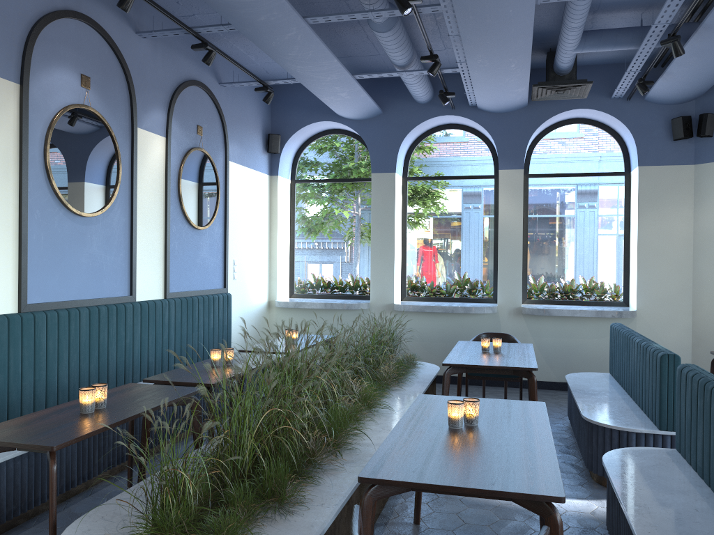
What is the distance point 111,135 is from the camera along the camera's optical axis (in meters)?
5.06

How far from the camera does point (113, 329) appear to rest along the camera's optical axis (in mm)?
5007

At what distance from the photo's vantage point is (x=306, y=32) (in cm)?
517

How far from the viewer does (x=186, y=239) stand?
6.26 m

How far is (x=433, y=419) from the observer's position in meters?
2.99

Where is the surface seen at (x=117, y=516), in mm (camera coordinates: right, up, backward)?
(-967, -1007, -2497)

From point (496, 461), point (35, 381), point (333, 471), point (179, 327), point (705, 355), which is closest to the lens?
point (496, 461)

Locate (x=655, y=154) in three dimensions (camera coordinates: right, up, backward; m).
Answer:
(3.47, 1.31, -7.18)

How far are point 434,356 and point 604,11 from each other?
429 cm

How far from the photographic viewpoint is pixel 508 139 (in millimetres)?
7598

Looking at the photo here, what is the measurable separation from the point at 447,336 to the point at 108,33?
5.03 m

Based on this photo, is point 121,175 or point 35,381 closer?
point 35,381

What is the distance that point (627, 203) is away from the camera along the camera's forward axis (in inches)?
304

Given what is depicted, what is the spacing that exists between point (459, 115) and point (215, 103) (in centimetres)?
300

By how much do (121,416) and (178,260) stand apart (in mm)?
3288

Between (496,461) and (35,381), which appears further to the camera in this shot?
(35,381)

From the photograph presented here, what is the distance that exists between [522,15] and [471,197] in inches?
143

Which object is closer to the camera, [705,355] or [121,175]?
[121,175]

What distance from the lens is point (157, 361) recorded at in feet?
18.5

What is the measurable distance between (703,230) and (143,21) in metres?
6.26

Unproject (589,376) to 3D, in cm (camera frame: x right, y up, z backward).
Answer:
(222, -104, -591)

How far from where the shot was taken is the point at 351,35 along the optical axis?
650 cm

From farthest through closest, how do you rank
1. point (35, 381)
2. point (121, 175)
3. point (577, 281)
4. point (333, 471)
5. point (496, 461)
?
point (577, 281), point (121, 175), point (35, 381), point (333, 471), point (496, 461)
